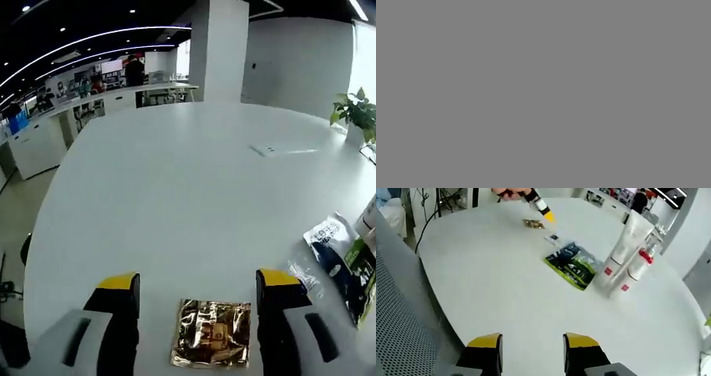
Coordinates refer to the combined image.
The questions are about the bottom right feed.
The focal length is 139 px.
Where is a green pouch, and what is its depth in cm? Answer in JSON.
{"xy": [571, 265], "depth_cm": 32.7}
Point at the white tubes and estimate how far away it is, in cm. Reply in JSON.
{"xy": [622, 257], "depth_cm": 23.9}
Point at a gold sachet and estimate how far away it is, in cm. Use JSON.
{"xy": [533, 223], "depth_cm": 43.7}
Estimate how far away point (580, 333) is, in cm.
21.4
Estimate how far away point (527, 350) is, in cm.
17.9
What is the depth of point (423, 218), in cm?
119.2
